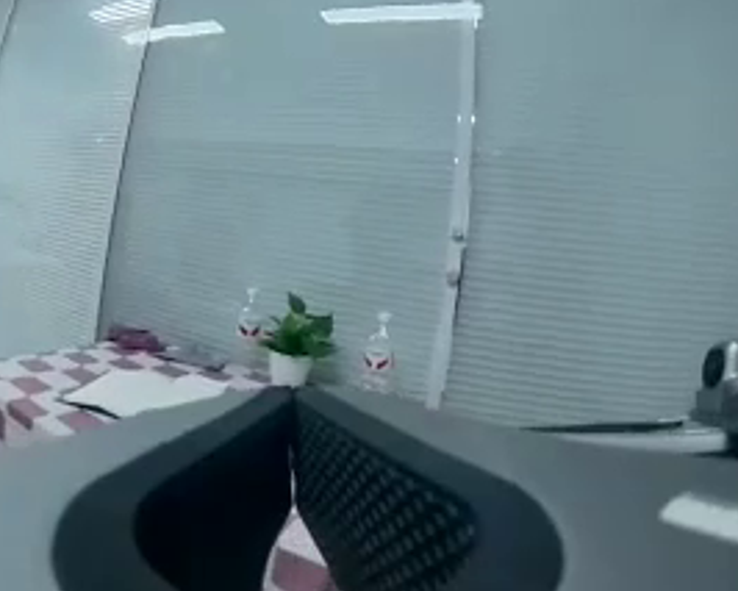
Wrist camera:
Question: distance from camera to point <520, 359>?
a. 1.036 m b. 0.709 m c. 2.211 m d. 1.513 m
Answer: a

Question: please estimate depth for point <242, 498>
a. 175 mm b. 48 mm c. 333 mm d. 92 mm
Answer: d

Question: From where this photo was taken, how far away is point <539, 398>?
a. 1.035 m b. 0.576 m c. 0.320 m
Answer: a

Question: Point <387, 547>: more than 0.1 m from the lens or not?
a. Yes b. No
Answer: b

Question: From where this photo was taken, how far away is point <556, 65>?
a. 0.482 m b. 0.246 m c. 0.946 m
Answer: c

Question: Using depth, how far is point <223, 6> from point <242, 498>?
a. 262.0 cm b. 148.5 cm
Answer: b

